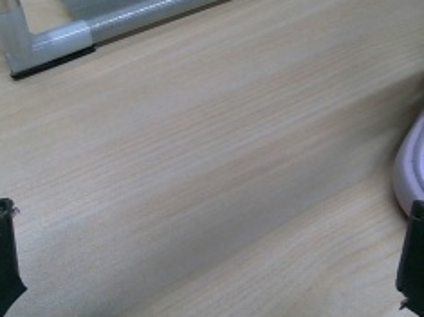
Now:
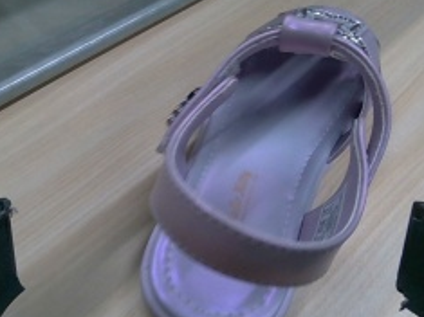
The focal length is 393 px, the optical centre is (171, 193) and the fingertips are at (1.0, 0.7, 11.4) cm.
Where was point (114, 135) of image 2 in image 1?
[348, 43]
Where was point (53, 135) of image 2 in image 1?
[285, 31]
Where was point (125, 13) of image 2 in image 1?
out of view
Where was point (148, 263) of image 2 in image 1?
[414, 157]
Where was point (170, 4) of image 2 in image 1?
out of view
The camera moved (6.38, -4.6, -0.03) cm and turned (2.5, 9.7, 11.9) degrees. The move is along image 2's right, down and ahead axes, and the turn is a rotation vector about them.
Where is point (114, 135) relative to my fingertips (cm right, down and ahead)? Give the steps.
Same point in image 1: (348, 43)
Lens distortion: small
Corrected for the turn = (348, 43) rotated by (-2.5, -9.7, -11.9) degrees = (241, 45)
Parallax in x = 241 - 114 = 127 px
Pixels from centre = 241 - 171 = 70 px
Depth = (focal length * move right - pixels from centre * move ahead) / parallax = (393 * 6.38 - 70 * (-0.03)) / 127 = (2507.34 - (-2.1)) / 127 = 2509.44 / 127 = 19.8 cm
Right of the camera = (x - centre x) * depth / focal length = (114 - 171) * 19.8 / 393 = -2.9 cm
Down from the camera = (y - centre y) * depth / focal length = (135 - 193) * 19.8 / 393 = -2.9 cm
Offset = (right, down, depth) - fingertips = (-2.9, -2.9, 19.8) - (1.0, 0.7, 11.4) = (-3.9, -3.6, 8.4) cm
Would closing now pinch that exact spot? no
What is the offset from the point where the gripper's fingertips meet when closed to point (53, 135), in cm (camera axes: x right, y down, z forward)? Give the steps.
Same point in image 1: (285, 31)
Lens distortion: small
Corrected for the turn = (285, 31) rotated by (-2.5, -9.7, -11.9) degrees = (183, 42)
Parallax in x = 183 - 53 = 130 px
Pixels from centre = 183 - 171 = 12 px
Depth = (focal length * move right - pixels from centre * move ahead) / parallax = (393 * 6.38 - 12 * (-0.03)) / 130 = (2507.34 - (-0.36)) / 130 = 2507.7 / 130 = 19.3 cm
Right of the camera = (x - centre x) * depth / focal length = (53 - 171) * 19.3 / 393 = -5.8 cm
Down from the camera = (y - centre y) * depth / focal length = (135 - 193) * 19.3 / 393 = -2.8 cm
Offset = (right, down, depth) - fingertips = (-5.8, -2.8, 19.3) - (1.0, 0.7, 11.4) = (-6.8, -3.5, 7.9) cm
Would closing now pinch that exact spot? no
